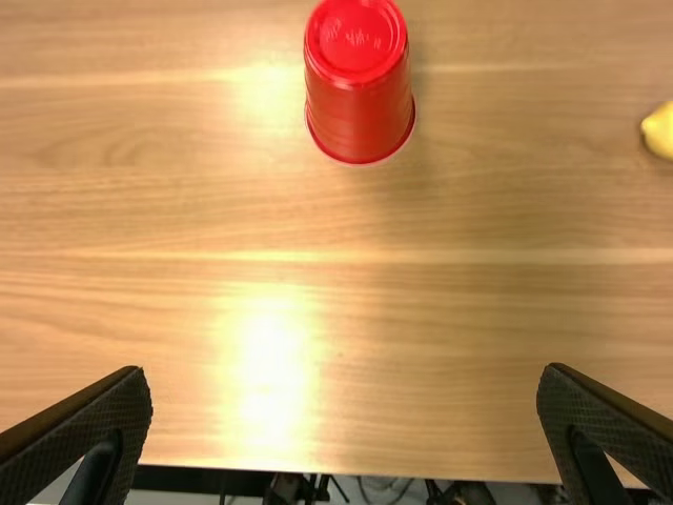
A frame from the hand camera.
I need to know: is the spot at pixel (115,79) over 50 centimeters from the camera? No
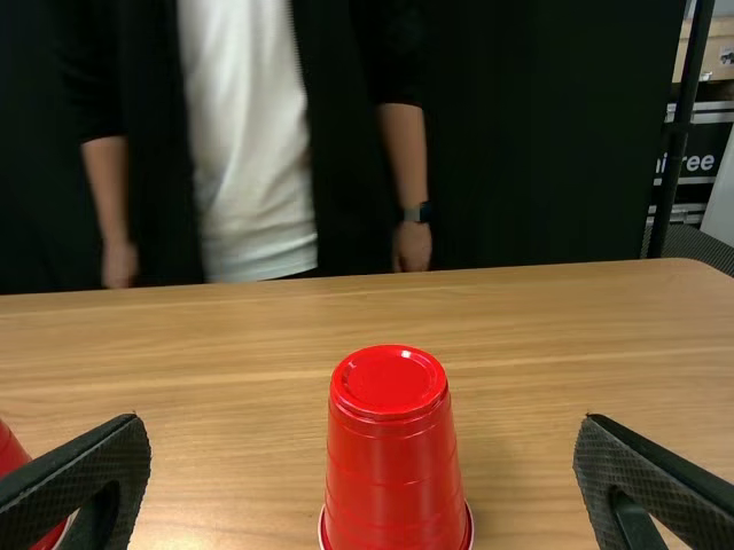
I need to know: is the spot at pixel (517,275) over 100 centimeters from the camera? No
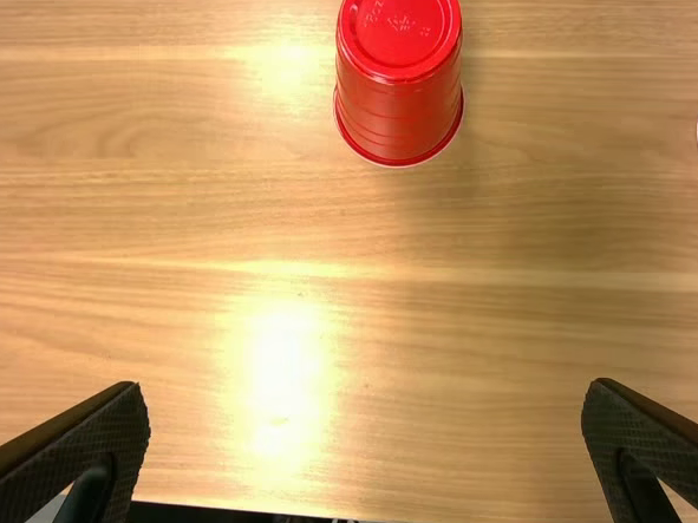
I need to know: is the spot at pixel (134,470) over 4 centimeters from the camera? Yes
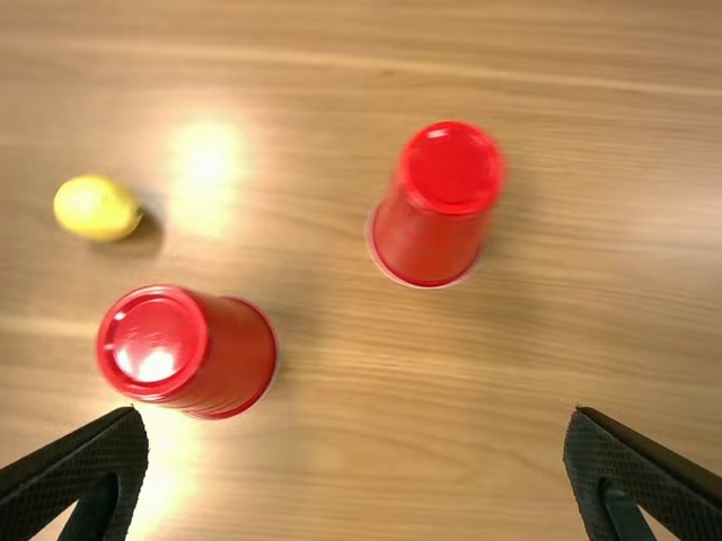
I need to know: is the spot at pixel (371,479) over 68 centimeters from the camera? No
